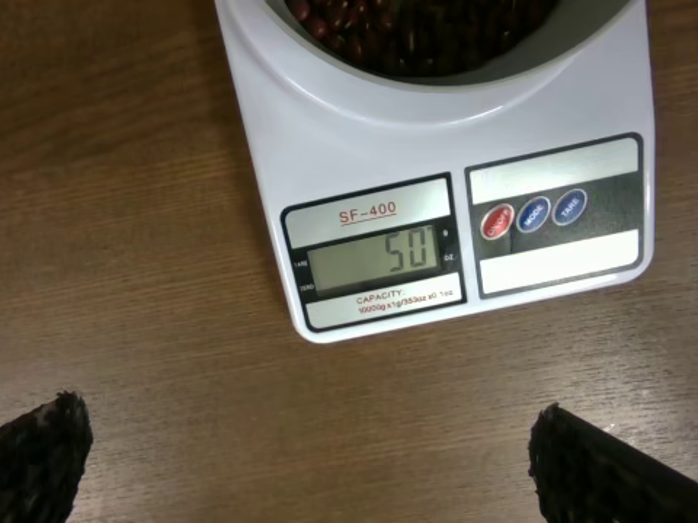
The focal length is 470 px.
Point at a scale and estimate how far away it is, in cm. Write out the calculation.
Pixel: (458, 188)
Edges: (256, 171), (653, 171)
Size in pixels = 653 - 256 = 397 px
Real size ≈ 15.5 cm
Depth = focal length * real size / size in pixels = 470 * 15.5 / 397 = 18.4 cm
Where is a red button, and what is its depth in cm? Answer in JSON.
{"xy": [500, 217], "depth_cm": 18.8}
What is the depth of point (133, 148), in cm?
20.6
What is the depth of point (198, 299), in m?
0.218
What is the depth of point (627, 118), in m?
0.177
